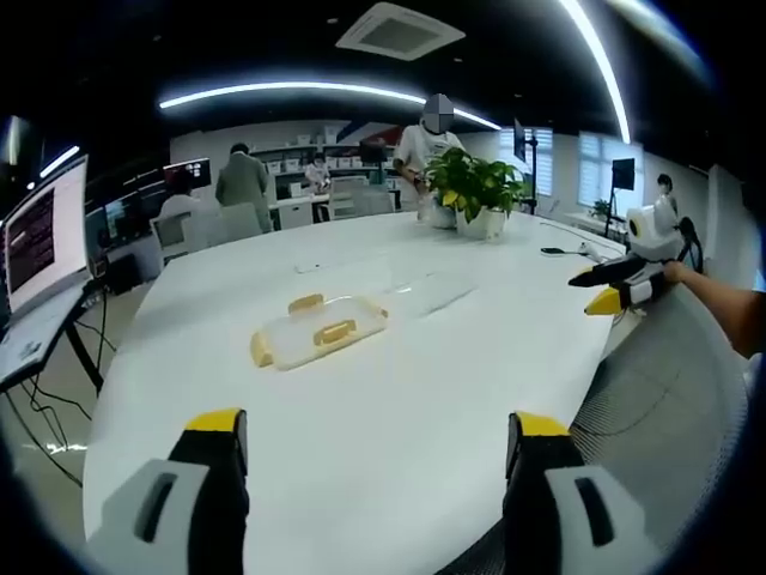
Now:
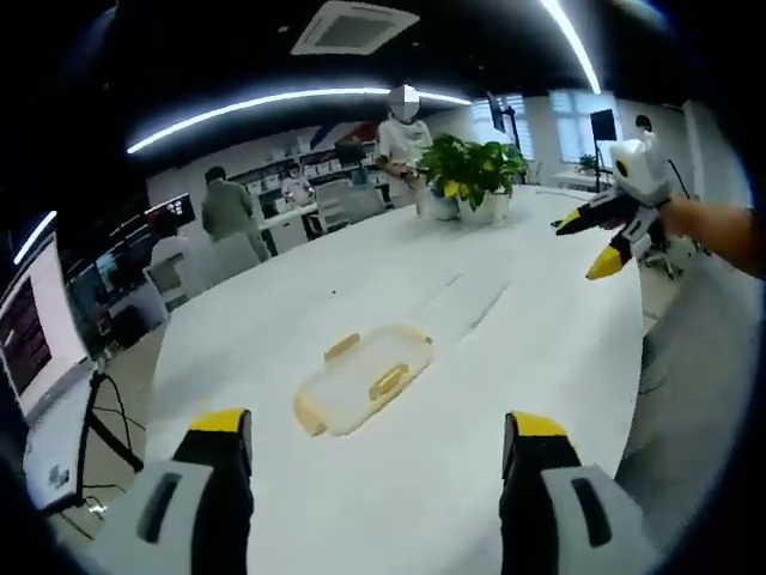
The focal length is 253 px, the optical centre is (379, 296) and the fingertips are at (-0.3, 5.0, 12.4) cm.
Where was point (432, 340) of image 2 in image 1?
[388, 314]
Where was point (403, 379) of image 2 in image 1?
[351, 335]
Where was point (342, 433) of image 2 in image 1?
[286, 368]
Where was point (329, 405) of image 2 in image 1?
[280, 345]
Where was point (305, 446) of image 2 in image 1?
[251, 374]
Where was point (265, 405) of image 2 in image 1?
[226, 339]
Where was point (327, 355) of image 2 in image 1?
[291, 306]
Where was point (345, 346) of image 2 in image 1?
[309, 303]
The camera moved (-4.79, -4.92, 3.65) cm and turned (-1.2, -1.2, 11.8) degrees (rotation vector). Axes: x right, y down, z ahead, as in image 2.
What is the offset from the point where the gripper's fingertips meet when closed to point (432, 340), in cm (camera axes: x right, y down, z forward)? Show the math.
Match in image 1: (388, 314)
Lens distortion: small
Corrected for the turn = (388, 314) rotated by (1.2, 1.2, -11.8) degrees = (396, 306)
Disparity in x = 396 - 432 = -36 px
Pixels from centre = 396 - 379 = 17 px
Depth = (focal length * move right - pixels from centre * move ahead) / disparity = (253 * (-4.79) - 17 * 3.65) / (-36) = (-1211.87 - 62.05) / (-36) = -1273.92 / (-36) = 35.4 cm
Right of the camera ≈ 7.6 cm
Down from the camera ≈ 6.3 cm
Offset = (right, down, depth) - fingertips = (7.6, 6.3, 35.4) - (-0.3, 5.0, 12.4) = (7.9, 1.3, 23.0) cm
Between the fingers? no
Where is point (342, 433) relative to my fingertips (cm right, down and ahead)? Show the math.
Match in image 1: (286, 368)
Lens distortion: too large to triangulate
Depth ≈ 25.3 cm
Right of the camera ≈ -4.1 cm
Down from the camera ≈ 15.3 cm
Offset = (right, down, depth) - fingertips = (-4.1, 15.3, 25.3) - (-0.3, 5.0, 12.4) = (-3.8, 10.3, 12.9) cm
Between the fingers? no
